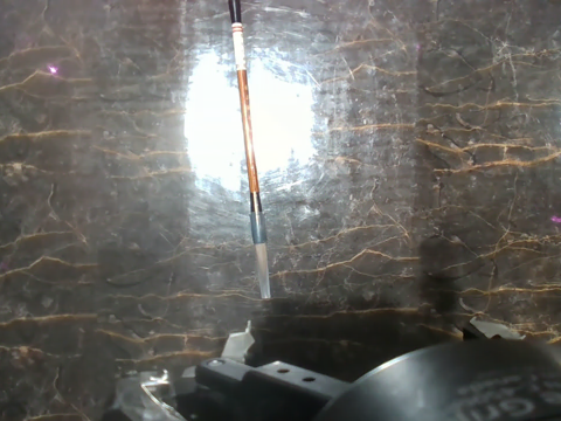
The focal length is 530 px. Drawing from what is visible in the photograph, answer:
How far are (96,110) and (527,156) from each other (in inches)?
13.61

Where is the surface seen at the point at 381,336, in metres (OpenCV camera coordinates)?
(0.081, 0.101, 0.428)

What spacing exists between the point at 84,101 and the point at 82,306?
16.5cm

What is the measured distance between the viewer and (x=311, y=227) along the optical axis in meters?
0.426

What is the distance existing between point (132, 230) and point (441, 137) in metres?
0.258

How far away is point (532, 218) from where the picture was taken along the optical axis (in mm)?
430

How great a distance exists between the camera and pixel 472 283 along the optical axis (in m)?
0.430

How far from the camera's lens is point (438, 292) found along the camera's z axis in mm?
429

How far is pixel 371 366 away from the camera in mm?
428

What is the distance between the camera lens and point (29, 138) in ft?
1.377

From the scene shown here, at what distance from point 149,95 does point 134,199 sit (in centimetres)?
8.4

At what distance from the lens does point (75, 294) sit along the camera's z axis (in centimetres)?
42.3

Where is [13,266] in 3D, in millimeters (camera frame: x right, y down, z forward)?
(-215, 45, 422)

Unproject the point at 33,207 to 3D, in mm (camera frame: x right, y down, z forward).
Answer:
(-198, -2, 421)

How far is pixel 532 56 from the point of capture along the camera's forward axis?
428 mm

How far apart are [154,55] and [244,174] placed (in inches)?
4.67

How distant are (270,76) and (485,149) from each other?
0.594 ft

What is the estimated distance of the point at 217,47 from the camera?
0.422 metres
